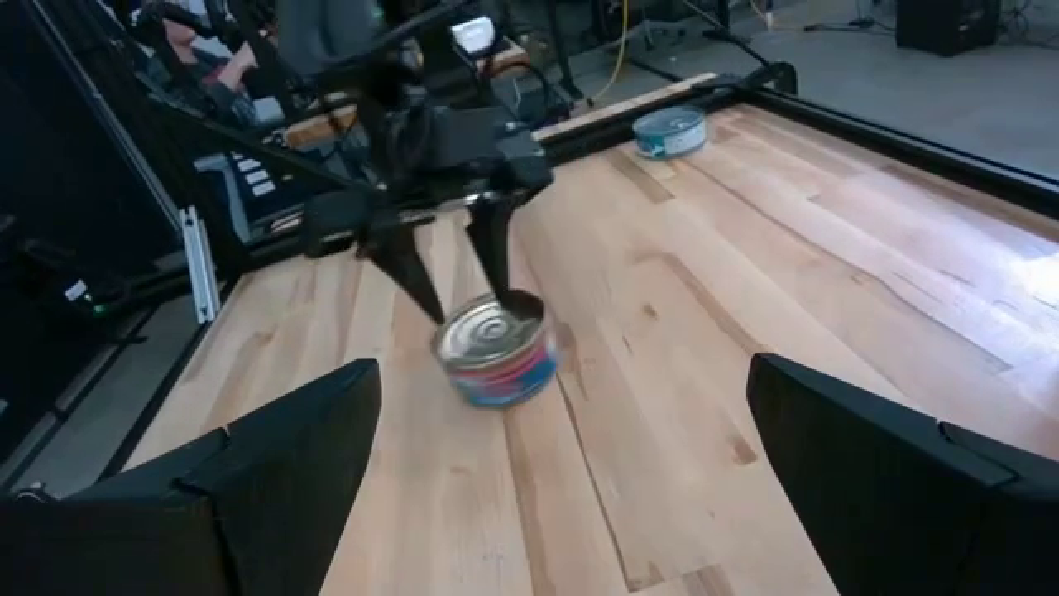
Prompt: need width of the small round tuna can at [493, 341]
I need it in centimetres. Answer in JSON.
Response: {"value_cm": 7.3}

